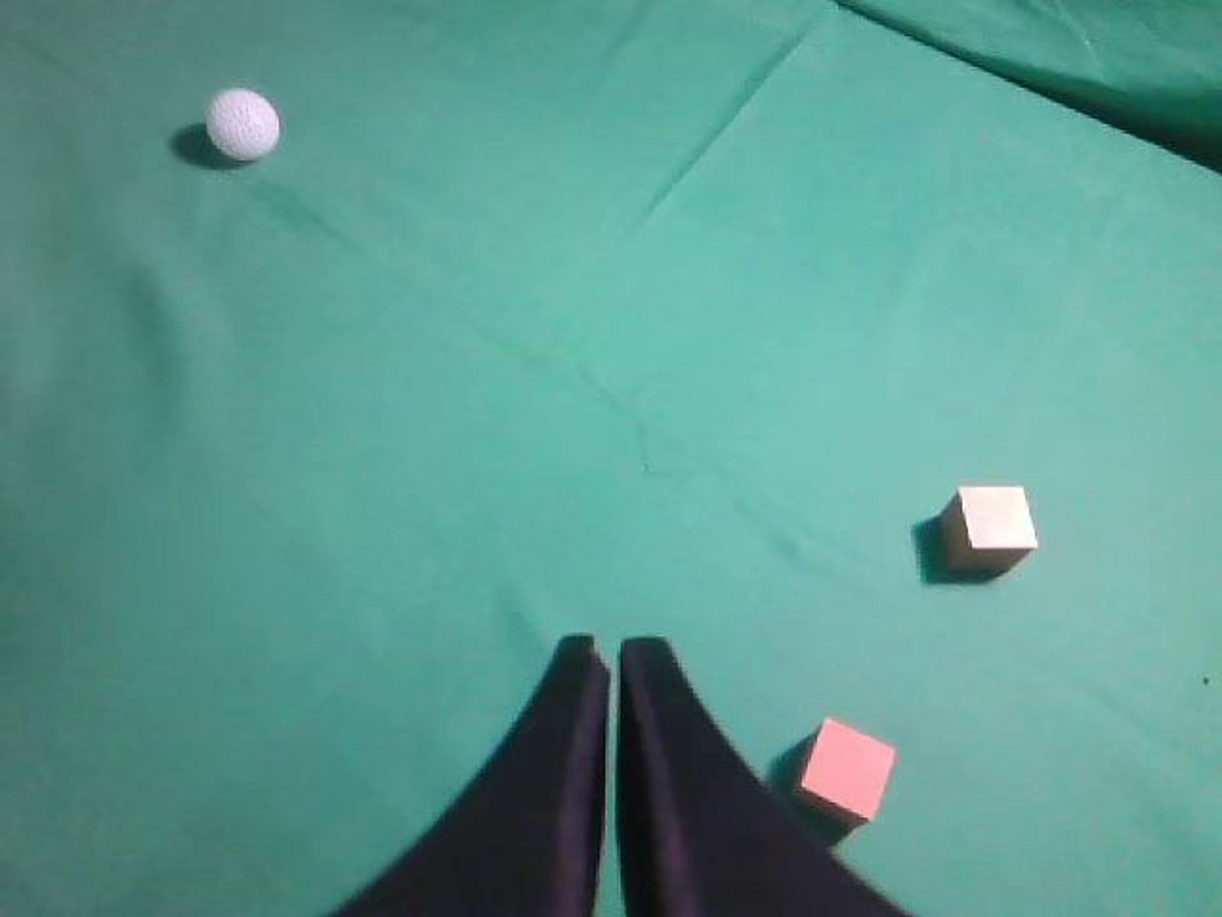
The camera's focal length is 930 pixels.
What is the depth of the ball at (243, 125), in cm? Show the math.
Physical span ≈ 4.3 cm
Edge pixels: (243, 88), (243, 161)
Span in the image = 161 - 88 = 73 px
Depth = focal length * physical span / span in the image = 930 * 4.3 / 73 = 54.8 cm
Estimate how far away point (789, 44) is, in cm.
64.5
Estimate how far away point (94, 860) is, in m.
0.390
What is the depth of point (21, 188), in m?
0.589
